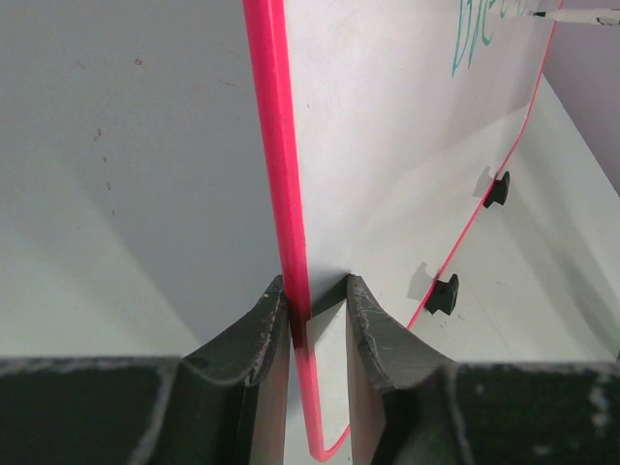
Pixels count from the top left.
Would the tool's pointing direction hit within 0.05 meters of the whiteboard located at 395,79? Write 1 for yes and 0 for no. 0
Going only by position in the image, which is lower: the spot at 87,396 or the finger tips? the spot at 87,396
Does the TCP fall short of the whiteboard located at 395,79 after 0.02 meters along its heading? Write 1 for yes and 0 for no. 1
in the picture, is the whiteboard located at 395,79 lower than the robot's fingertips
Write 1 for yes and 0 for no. 0
